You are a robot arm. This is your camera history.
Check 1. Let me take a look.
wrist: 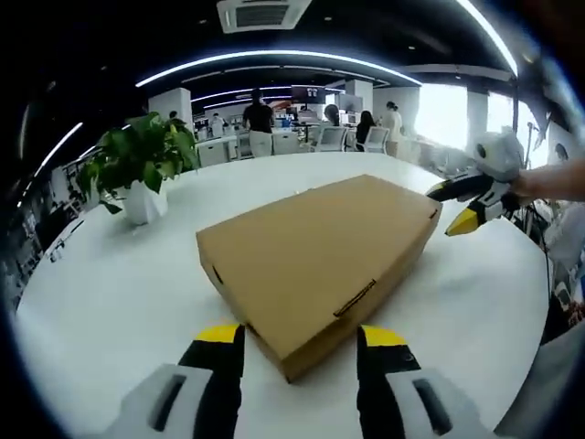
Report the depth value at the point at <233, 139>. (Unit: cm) ~258.2 centimetres.
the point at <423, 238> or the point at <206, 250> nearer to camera The point at <206, 250>.
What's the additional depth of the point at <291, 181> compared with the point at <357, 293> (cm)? ~46.2 centimetres.
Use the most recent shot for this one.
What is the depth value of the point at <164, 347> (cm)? ~15.6 centimetres.
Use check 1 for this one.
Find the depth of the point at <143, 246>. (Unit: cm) ~31.8 centimetres.
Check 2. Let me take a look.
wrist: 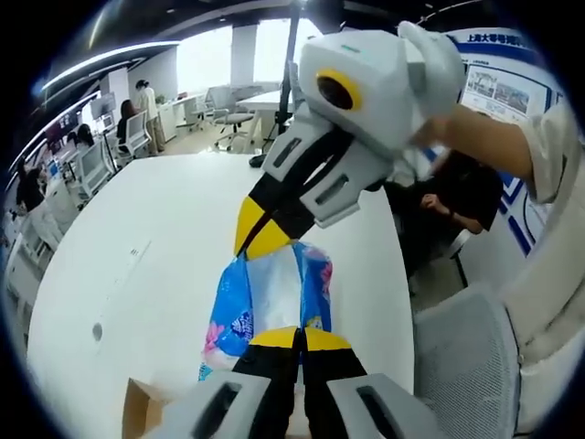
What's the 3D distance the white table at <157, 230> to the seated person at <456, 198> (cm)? ~125.5 centimetres.
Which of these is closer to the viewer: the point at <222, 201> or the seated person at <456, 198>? The point at <222, 201>.
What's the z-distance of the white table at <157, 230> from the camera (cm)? ~37.4 centimetres.
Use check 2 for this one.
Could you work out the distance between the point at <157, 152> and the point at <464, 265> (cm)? ~430.9 centimetres.
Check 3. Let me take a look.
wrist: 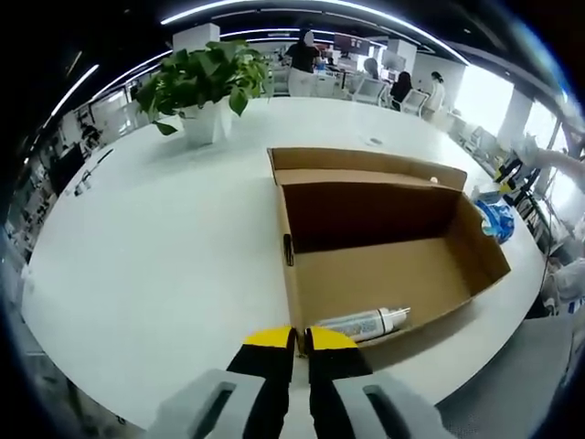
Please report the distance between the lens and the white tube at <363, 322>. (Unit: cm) ~16.8 centimetres.
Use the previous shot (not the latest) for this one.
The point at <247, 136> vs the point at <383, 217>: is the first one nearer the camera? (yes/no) No.
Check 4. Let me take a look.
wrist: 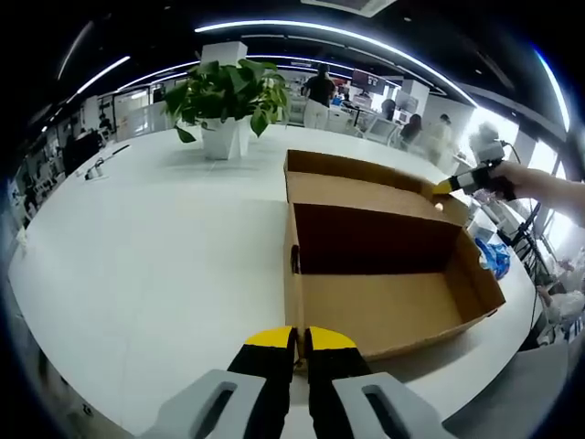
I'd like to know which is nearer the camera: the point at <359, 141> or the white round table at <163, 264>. The white round table at <163, 264>.
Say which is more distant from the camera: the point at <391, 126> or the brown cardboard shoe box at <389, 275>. The point at <391, 126>.
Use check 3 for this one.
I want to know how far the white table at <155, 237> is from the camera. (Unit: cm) ~25.0 centimetres.
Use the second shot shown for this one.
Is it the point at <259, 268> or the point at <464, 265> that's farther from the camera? The point at <464, 265>.
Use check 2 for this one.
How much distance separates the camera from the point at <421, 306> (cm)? ~108.6 centimetres.
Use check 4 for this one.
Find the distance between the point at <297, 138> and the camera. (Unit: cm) ~73.4 centimetres.
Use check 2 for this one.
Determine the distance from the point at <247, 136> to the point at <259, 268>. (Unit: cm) ~242.5 centimetres.
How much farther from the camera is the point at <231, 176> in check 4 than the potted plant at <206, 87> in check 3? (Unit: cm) 14.3 centimetres.
